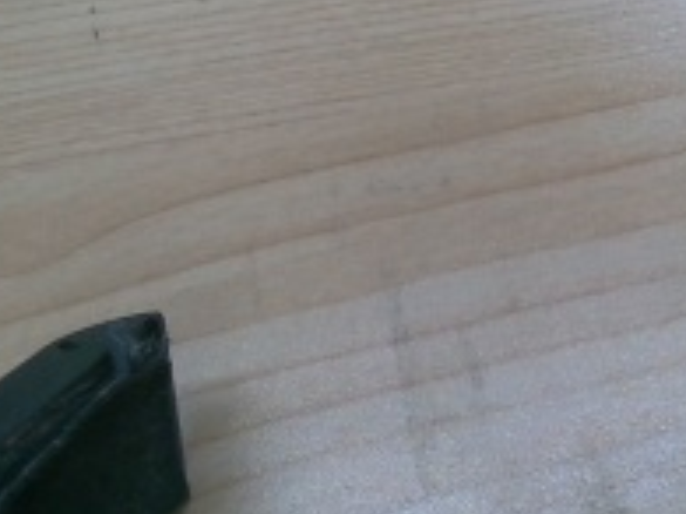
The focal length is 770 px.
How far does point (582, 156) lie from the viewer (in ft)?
0.409

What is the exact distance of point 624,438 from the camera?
0.338 feet

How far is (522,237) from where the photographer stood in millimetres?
119

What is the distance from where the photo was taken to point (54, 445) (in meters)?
0.072

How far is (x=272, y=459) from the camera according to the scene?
0.358ft

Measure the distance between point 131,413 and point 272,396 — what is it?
0.032 m

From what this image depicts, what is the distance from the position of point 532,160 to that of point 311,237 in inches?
1.53

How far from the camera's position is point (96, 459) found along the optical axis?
0.256 ft

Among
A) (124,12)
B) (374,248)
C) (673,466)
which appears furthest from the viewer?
(124,12)

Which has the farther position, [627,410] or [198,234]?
[198,234]

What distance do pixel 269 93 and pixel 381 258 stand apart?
3.8 cm

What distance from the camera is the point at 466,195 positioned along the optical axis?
124 mm

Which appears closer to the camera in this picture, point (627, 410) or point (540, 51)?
point (627, 410)

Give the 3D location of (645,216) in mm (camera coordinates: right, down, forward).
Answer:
(49, -7, 118)

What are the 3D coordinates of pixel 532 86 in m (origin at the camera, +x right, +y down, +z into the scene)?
(0.033, -0.030, 0.132)

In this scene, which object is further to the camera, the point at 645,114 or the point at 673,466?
the point at 645,114

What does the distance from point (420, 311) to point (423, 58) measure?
0.049m

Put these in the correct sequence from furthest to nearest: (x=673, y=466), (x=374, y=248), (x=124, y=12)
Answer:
(x=124, y=12) → (x=374, y=248) → (x=673, y=466)

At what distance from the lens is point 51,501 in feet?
0.235

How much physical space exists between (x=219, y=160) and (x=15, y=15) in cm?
5.2

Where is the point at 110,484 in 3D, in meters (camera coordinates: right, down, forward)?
(-0.023, 0.023, 0.080)

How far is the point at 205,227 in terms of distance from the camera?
0.419ft

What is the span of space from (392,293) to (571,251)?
0.029 m
